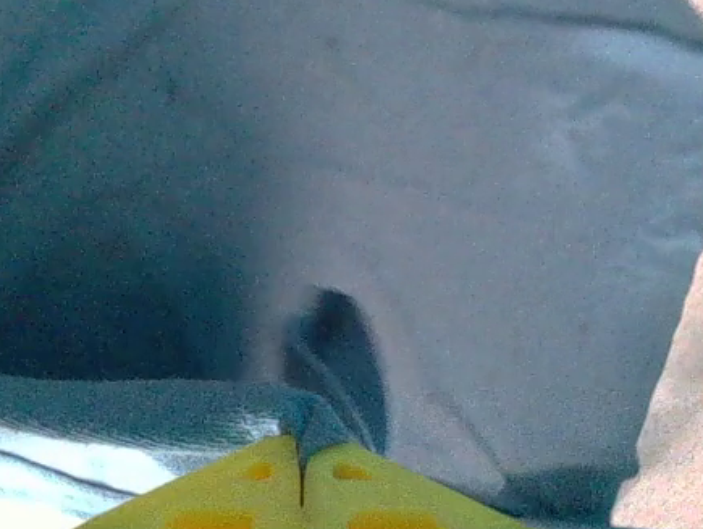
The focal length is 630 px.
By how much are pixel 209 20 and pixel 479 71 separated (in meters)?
0.17

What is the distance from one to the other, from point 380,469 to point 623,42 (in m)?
0.44

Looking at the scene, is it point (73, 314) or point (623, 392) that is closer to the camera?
point (73, 314)

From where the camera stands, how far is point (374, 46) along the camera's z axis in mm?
327

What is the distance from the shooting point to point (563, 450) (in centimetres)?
49.4

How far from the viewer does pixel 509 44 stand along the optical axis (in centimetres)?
38.3

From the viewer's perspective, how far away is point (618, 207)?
1.555 feet

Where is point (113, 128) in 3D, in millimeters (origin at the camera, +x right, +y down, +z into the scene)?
(-102, -58, 260)

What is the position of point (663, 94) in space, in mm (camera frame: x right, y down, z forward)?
(229, -126, 479)

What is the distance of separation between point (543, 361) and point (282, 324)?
21.9cm

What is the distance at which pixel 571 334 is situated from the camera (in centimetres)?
47.1

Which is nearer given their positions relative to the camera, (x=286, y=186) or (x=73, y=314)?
(x=73, y=314)

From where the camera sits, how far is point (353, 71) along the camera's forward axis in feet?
1.06

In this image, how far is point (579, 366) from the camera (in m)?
0.48

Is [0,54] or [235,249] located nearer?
[0,54]

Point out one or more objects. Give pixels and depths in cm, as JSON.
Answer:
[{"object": "grey cloth", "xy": [319, 413], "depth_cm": 10.6}]

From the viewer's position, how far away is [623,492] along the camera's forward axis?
0.56 metres

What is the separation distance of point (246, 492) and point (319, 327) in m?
0.27
